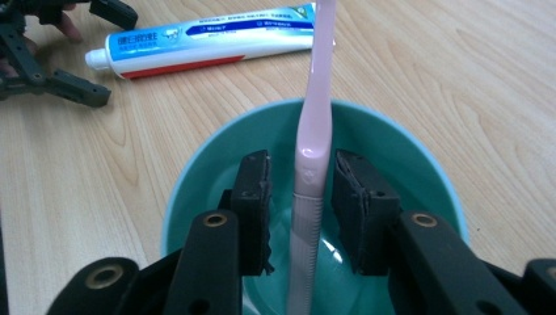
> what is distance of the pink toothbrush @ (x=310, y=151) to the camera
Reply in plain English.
The pink toothbrush @ (x=310, y=151) has a depth from the camera of 8.4 centimetres.
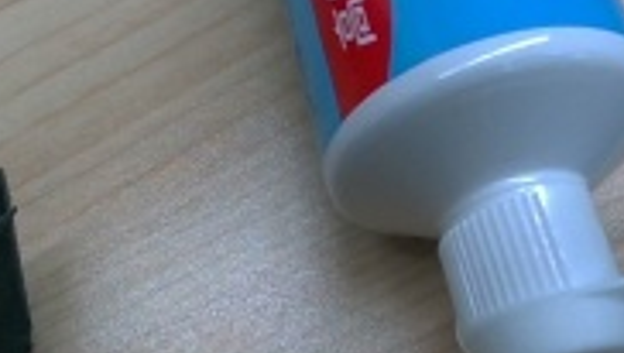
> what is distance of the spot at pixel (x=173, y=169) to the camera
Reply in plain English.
The spot at pixel (x=173, y=169) has a depth from the camera of 10.5 centimetres.
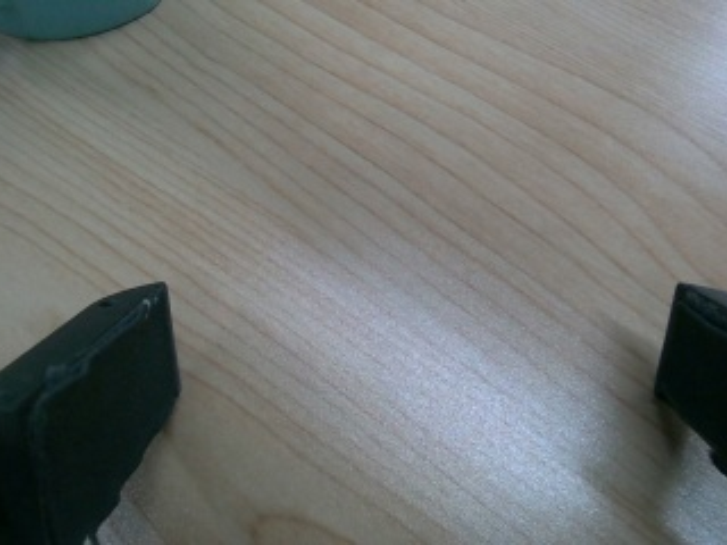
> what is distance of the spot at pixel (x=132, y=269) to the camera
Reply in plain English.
The spot at pixel (x=132, y=269) has a depth from the camera of 11.0 centimetres.
